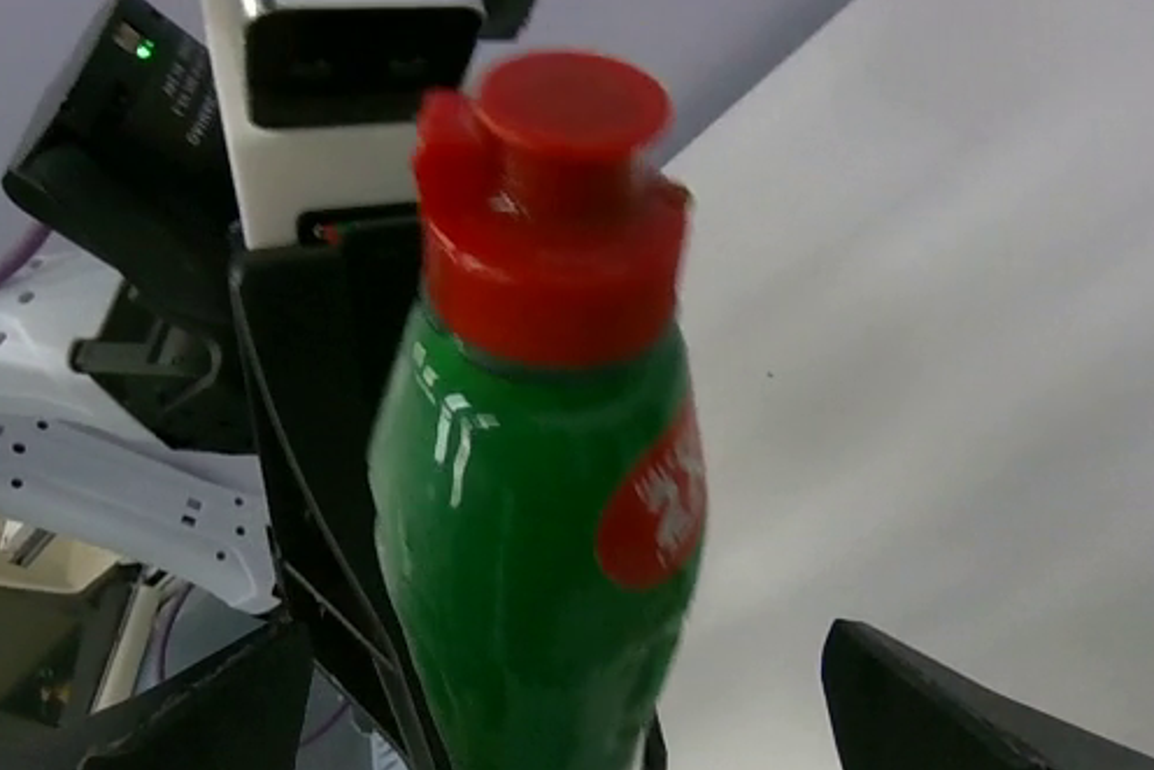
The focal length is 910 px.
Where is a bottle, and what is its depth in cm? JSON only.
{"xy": [536, 473], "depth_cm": 10.7}
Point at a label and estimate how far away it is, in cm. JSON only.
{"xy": [650, 531], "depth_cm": 11.3}
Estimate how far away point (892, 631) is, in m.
0.443
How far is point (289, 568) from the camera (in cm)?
21.6
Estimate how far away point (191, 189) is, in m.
0.234
